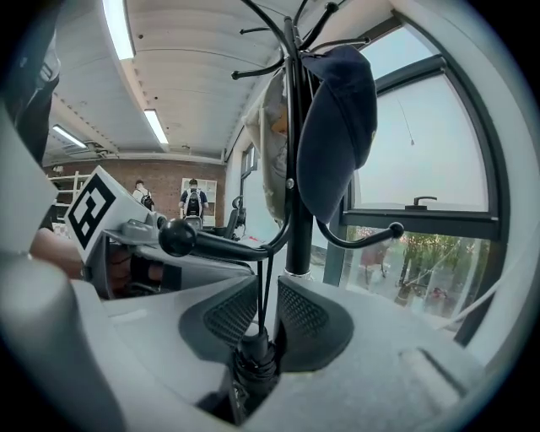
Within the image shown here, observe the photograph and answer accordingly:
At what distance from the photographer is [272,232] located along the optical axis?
0.724 metres

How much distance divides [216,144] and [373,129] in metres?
3.910

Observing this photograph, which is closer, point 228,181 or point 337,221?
point 337,221

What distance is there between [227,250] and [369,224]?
0.804 meters

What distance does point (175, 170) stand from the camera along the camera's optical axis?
316.1cm

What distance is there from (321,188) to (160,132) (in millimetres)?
3093

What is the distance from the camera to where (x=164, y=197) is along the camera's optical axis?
10.124 ft

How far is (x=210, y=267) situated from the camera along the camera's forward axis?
0.292ft

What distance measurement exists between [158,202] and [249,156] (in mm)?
2940

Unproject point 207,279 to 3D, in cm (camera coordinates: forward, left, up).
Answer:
(8.6, 4.7, -5.1)

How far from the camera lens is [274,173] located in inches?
5.23

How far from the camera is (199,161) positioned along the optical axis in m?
3.408

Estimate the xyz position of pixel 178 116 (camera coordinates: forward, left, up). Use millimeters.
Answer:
(1819, 1773, 1911)

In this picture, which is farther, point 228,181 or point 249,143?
point 228,181

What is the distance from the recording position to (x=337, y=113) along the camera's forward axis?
0.083 meters

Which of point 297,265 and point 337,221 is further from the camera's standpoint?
point 337,221

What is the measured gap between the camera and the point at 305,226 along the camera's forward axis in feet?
0.453

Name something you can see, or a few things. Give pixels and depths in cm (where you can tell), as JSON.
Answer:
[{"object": "coat rack", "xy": [298, 211], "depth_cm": 13.5}, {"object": "folded black umbrella", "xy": [251, 359]}, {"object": "ball knob", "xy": [177, 236], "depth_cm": 7.1}, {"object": "navy cap", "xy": [333, 126], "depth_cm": 8.7}]
